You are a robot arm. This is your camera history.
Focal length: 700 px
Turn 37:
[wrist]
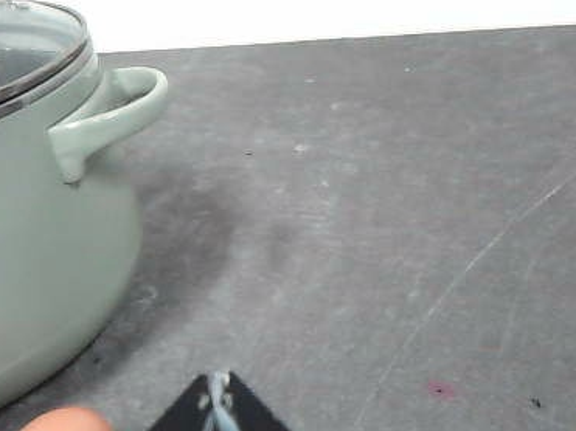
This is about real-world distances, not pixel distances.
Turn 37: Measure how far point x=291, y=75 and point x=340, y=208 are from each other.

Straight line: 0.266 m.

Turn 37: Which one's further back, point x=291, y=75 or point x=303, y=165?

The farther one is point x=291, y=75.

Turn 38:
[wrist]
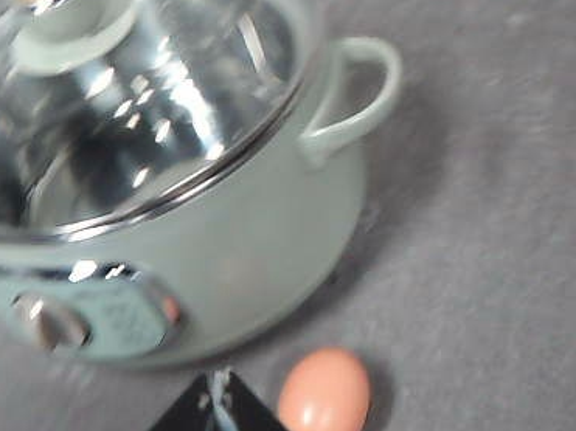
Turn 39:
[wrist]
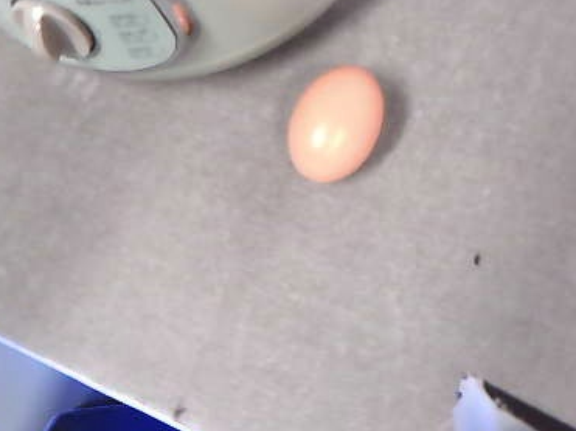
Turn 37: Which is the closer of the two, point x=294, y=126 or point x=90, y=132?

It looks like point x=90, y=132 is nearer.

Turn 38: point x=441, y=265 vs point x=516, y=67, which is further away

Point x=516, y=67 is deeper.

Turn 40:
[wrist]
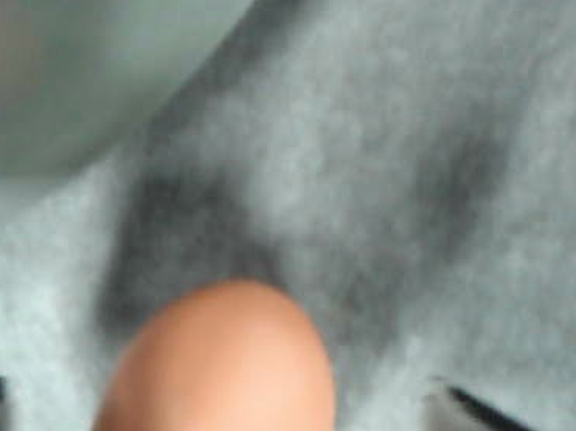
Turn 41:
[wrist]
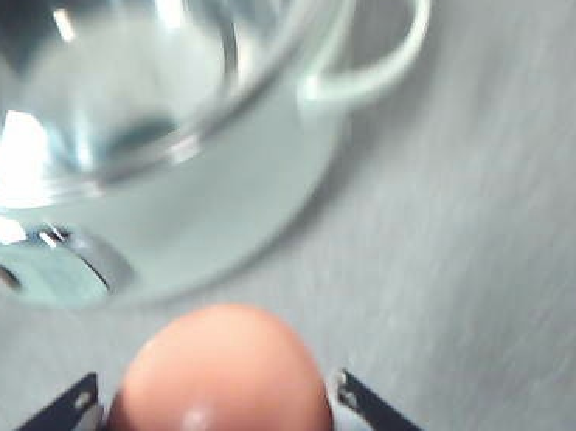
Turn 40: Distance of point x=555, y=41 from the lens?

0.140 m from the camera.

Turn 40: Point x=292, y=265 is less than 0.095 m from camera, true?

no

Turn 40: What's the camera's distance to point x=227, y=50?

That's 0.142 m.

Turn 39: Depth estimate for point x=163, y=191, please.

It's 0.384 m away.

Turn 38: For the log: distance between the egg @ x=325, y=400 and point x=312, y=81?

About 0.152 m apart.

